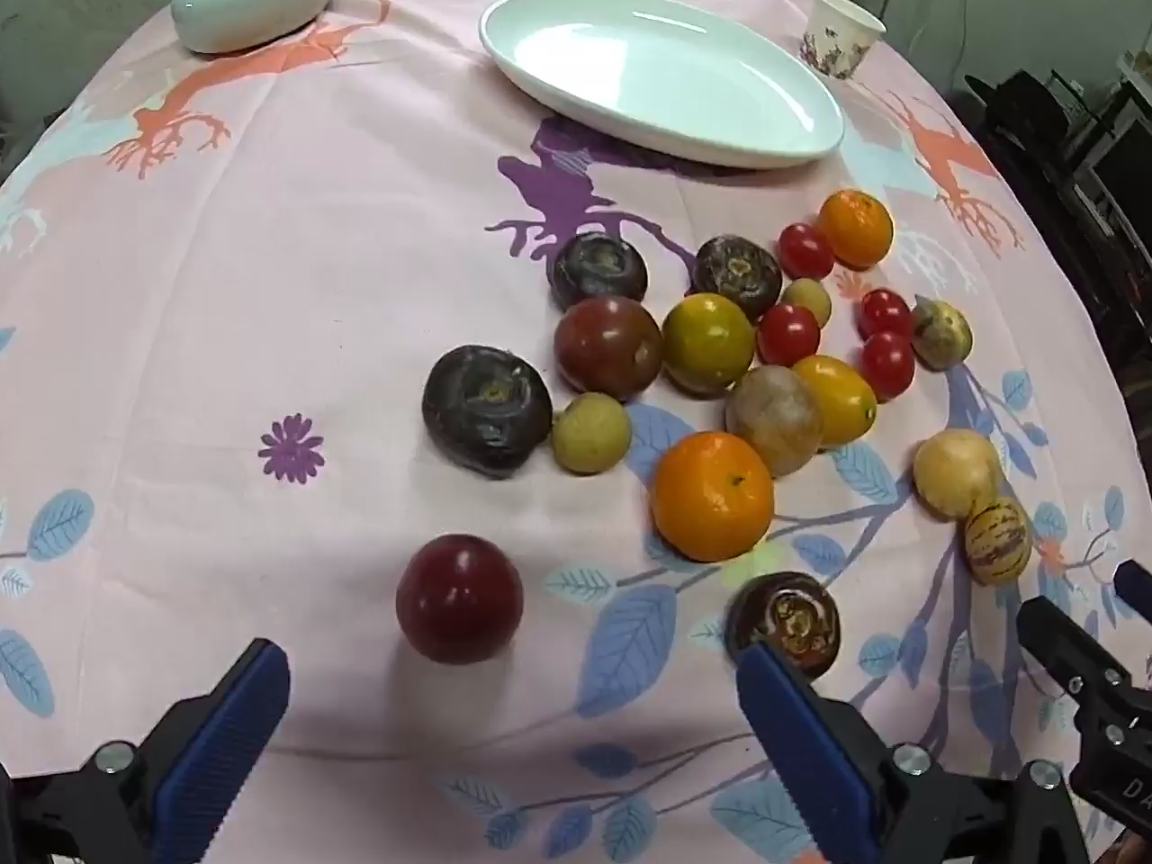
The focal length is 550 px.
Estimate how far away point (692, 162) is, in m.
0.272
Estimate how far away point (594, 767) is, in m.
0.165
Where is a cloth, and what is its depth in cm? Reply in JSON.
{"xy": [242, 318], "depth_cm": 21.5}
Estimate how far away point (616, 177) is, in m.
0.259
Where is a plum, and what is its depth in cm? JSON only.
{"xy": [458, 598], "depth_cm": 15.1}
